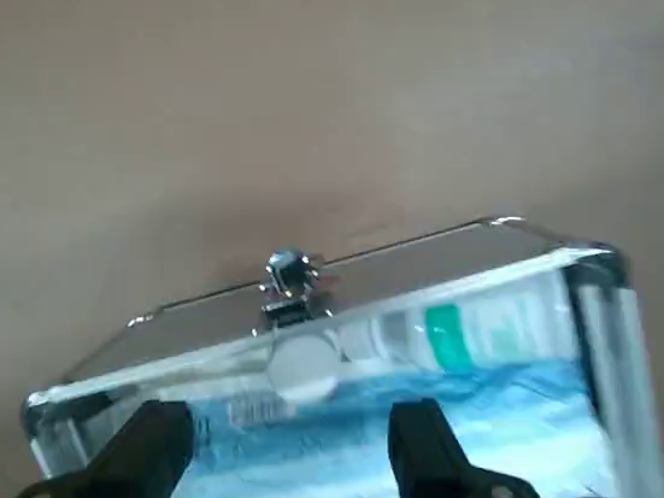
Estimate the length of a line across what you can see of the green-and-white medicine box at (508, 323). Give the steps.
Real size ≈ 6.4 cm
Edge pixels: (408, 338), (571, 314)
Apparent size = √((571 - 408)² + (338 - 314)²) = 165 px
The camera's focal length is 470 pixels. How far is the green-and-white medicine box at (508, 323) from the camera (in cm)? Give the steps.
Depth = focal length × real size / apparent size = 470 × 6.4 / 165 = 18.2 cm
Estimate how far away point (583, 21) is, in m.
0.258
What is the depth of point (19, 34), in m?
0.281
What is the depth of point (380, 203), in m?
0.286
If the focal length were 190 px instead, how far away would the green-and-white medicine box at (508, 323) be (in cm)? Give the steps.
Depth = focal length × real size / apparent size = 190 × 6.4 / 165 = 7.4 cm
